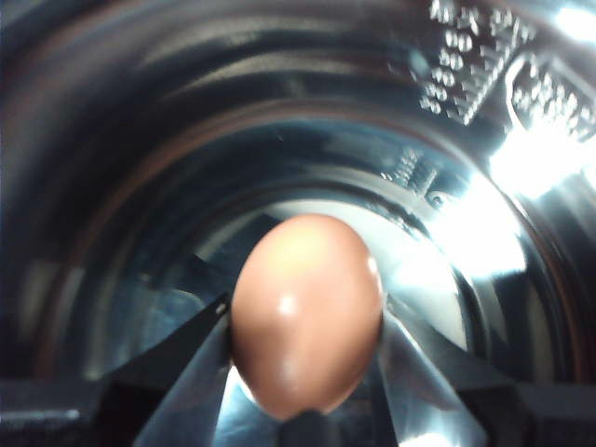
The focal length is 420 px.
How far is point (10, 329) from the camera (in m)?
0.14
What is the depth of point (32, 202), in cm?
14.0
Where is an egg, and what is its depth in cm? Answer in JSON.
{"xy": [304, 318], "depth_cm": 9.9}
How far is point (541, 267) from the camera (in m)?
0.14
